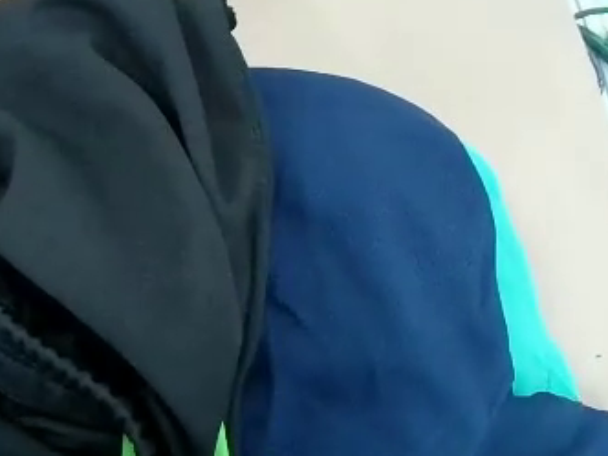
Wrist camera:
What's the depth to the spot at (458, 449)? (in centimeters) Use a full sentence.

In this image, the depth of the spot at (458, 449) is roughly 17.8 cm.

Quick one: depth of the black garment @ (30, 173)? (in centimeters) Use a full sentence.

From the viewpoint of this photo, the black garment @ (30, 173) is 11.3 cm away.

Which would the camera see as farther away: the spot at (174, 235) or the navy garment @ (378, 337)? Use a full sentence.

Out of the spot at (174, 235) and the navy garment @ (378, 337), the one further from the camera is the navy garment @ (378, 337).

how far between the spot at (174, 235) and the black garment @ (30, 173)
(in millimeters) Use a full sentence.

The distance separating the spot at (174, 235) and the black garment @ (30, 173) is roughly 29 mm.

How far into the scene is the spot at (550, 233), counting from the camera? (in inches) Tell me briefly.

The spot at (550, 233) sits 13.5 in from the camera.

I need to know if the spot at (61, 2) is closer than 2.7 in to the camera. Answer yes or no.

No.

